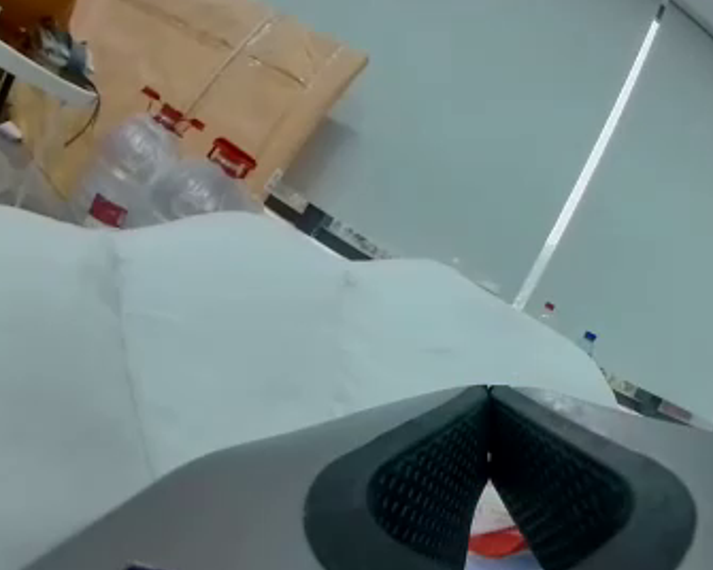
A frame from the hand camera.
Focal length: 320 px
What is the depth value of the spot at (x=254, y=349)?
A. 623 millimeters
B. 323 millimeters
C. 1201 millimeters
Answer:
B. 323 millimeters
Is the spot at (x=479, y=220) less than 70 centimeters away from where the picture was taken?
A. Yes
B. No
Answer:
B. No
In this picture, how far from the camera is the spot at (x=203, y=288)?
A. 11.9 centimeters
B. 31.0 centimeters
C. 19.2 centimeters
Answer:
B. 31.0 centimeters
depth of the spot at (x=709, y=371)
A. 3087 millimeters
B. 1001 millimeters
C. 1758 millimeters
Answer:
B. 1001 millimeters
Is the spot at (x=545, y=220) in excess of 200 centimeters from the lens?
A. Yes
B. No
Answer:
B. No
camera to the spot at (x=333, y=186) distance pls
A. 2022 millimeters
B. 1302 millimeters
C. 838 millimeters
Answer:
B. 1302 millimeters
